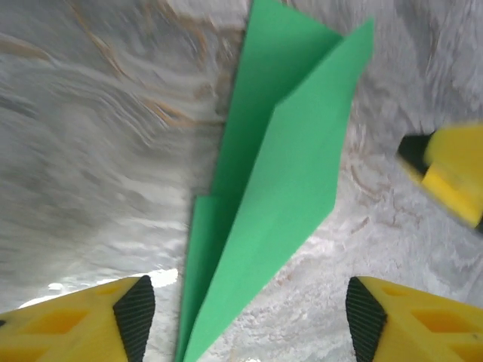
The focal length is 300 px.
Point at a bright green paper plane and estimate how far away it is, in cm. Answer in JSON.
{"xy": [274, 188], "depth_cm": 14.2}
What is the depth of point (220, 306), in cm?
14.4
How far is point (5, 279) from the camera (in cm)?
9.8
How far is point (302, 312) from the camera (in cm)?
19.8
